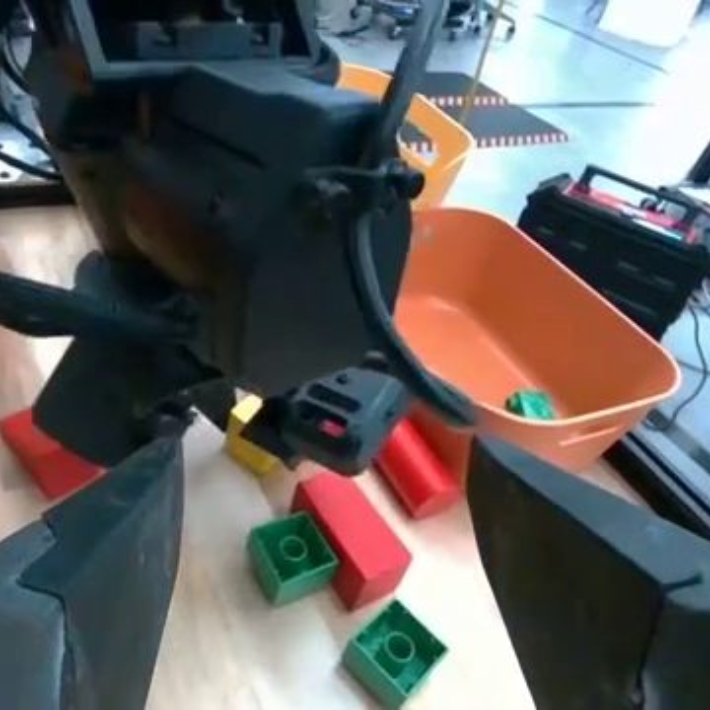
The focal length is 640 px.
Is the separation between the green block at (288,551) and the tool tip below 9 cm? (yes/no) -> No.
Is 100 cm more than the distance from the fingertips to the orange bin at (509,326)? (yes/no) -> Yes.
In the approach direction, what's the distance between the fingertips and the red block at (373,553)? Tell me briefly. -> 15.2 cm more.
distance left right from fingers to the red block at (373,553)? Tell me briefly. -> Maybe 4.0 cm to the right.
